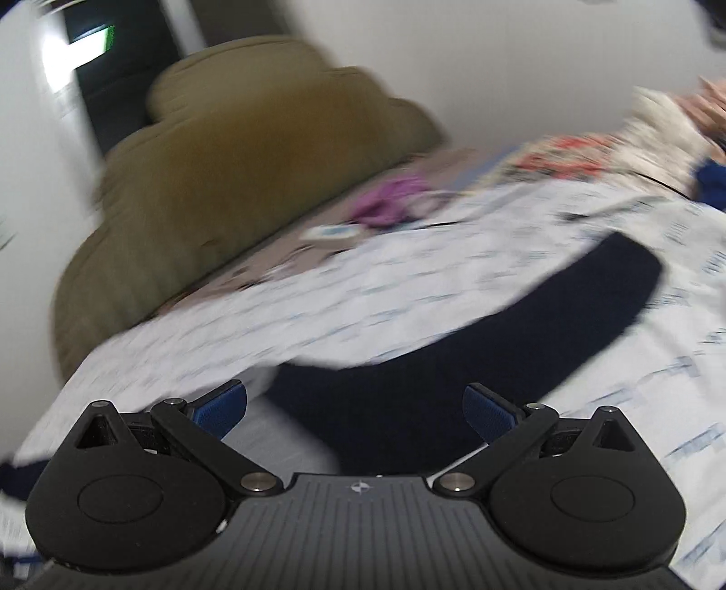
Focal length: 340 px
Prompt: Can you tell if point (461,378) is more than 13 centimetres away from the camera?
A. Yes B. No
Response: A

